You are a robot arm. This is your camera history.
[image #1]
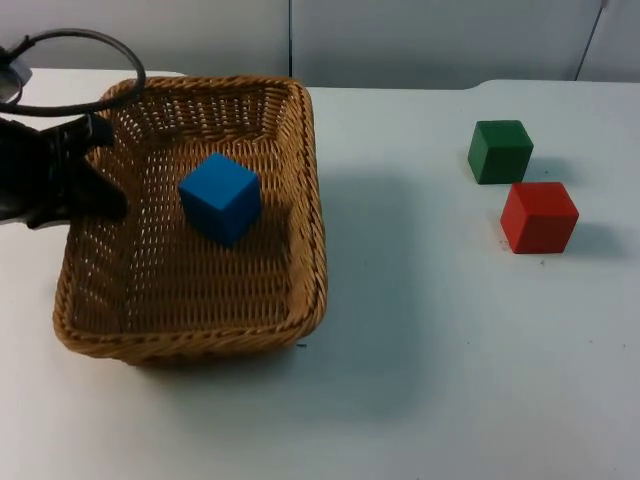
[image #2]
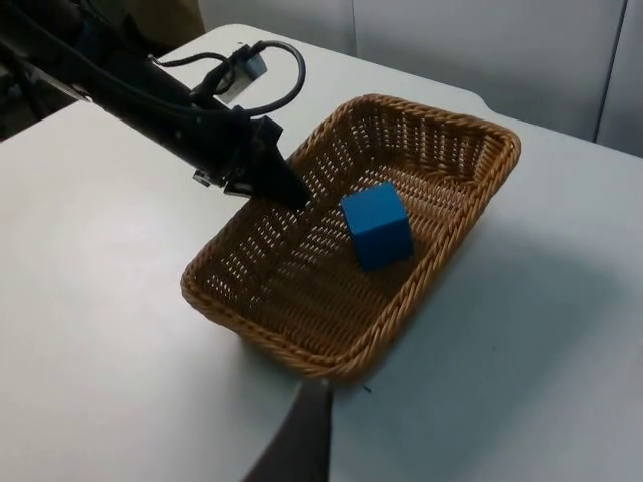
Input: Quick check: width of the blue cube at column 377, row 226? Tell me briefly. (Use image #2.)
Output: 0.053m or so.
